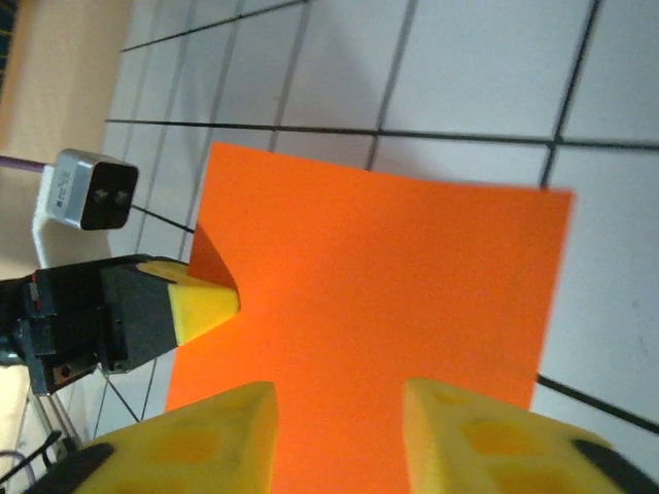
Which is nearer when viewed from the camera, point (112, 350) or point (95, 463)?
point (95, 463)

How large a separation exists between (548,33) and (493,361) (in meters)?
0.152

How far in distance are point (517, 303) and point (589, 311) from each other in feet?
0.090

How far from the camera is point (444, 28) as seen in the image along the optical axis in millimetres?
222

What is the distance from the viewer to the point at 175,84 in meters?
0.444

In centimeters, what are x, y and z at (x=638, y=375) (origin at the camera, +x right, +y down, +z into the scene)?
(11.4, 4.5, 14.8)

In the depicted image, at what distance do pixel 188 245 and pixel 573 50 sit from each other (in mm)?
324

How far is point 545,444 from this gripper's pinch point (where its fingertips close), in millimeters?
44

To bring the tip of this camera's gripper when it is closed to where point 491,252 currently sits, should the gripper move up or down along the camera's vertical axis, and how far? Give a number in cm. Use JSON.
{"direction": "up", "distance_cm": 3.4}

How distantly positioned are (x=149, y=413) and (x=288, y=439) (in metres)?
0.231

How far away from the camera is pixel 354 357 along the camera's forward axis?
21.5cm

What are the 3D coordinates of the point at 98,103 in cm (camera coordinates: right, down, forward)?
(-36.9, -23.7, 64.4)

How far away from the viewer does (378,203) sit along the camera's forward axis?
221 millimetres

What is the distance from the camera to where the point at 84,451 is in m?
0.063

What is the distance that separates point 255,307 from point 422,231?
0.338 ft

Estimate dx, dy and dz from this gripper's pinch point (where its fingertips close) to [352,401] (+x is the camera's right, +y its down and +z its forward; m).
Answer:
(0.010, 0.044, 0.119)

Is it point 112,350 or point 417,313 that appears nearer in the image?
point 417,313

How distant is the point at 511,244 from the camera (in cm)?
18.4

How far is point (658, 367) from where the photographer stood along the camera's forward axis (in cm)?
14.4

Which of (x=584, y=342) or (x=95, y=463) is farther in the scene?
(x=584, y=342)

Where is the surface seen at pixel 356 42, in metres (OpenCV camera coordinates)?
(0.018, -0.137, 0.265)

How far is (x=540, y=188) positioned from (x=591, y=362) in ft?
0.246

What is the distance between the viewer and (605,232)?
0.160 metres

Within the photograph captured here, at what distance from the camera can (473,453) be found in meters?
0.061

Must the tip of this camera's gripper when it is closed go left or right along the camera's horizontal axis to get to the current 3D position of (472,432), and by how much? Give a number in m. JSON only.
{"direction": "right", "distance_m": 0.022}

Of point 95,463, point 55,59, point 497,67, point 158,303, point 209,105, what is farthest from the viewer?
point 55,59

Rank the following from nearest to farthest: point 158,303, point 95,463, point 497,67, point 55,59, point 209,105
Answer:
point 95,463 < point 497,67 < point 158,303 < point 209,105 < point 55,59
